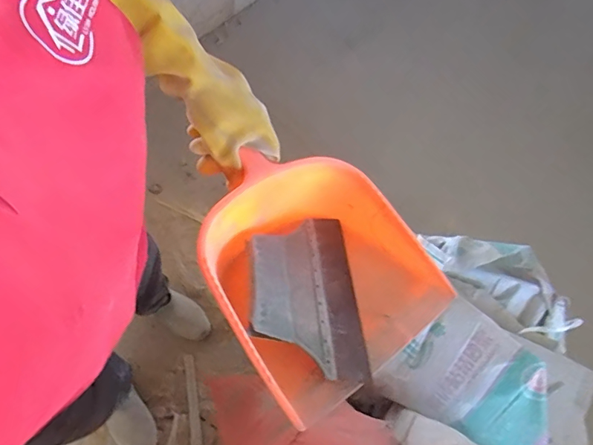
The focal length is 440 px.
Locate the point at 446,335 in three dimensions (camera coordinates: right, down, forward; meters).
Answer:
(0.282, 0.214, 0.827)

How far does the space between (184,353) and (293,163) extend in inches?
33.06

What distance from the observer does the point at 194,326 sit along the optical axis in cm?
116.0

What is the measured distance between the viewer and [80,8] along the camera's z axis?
24.6 cm

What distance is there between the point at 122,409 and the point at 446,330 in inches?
30.04

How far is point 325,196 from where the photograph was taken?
0.548m

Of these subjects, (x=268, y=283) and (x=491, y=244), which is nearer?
(x=268, y=283)

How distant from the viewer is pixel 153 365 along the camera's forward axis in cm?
114.8

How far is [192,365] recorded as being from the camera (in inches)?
45.65

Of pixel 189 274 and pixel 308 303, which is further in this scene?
pixel 189 274

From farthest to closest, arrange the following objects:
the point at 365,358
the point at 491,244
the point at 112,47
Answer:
the point at 491,244
the point at 365,358
the point at 112,47

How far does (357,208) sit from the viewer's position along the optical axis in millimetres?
539

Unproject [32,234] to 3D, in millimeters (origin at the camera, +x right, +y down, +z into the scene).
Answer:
(-139, 6, 230)

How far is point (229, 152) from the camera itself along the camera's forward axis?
469 millimetres

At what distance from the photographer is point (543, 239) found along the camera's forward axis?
1.662 m

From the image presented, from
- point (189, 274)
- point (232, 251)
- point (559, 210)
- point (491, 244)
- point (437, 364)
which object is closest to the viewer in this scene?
point (232, 251)

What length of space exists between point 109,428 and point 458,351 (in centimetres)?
79.8

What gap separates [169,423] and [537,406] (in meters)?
0.817

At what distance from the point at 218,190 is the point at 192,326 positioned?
452mm

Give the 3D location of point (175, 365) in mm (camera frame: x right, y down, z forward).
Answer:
(-320, 377, 1155)

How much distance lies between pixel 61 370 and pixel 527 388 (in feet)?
2.647

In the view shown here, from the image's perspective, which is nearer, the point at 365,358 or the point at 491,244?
the point at 365,358

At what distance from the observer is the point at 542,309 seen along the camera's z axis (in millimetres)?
949
